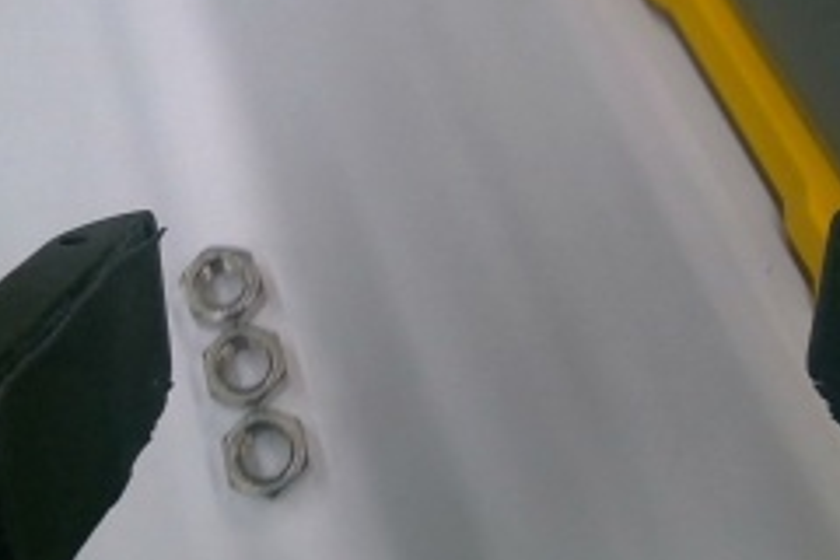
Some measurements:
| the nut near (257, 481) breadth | 2 centimeters. |
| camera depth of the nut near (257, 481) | 20 centimeters. |
